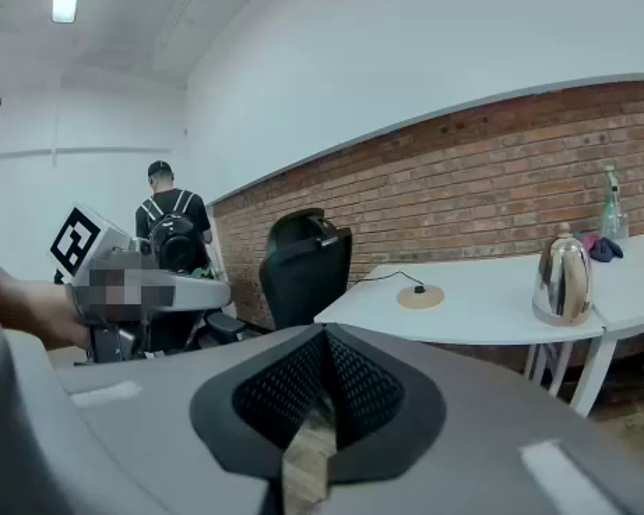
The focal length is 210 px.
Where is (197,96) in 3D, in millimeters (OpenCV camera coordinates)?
(-1476, -1786, 1811)

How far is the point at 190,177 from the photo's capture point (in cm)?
219.7

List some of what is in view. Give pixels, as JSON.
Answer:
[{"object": "kettle", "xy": [563, 279]}, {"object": "person", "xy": [161, 173]}]

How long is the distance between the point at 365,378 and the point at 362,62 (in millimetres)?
1245

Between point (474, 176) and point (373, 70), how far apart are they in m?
0.706

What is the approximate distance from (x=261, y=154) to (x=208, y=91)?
4.171ft

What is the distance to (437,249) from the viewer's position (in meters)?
0.974

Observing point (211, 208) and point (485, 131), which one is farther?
point (211, 208)

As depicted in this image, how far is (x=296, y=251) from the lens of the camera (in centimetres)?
70.4

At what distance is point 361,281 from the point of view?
99.6 centimetres

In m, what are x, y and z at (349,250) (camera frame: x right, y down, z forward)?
(0.132, -0.032, 1.000)

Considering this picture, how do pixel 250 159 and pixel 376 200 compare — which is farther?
pixel 250 159

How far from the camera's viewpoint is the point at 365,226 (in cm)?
118.6

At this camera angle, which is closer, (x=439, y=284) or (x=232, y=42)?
(x=439, y=284)

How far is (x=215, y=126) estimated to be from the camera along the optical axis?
1.661 m

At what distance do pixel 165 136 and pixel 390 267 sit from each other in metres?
2.783

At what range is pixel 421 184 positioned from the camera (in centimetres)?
93.8

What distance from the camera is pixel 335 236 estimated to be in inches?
31.50
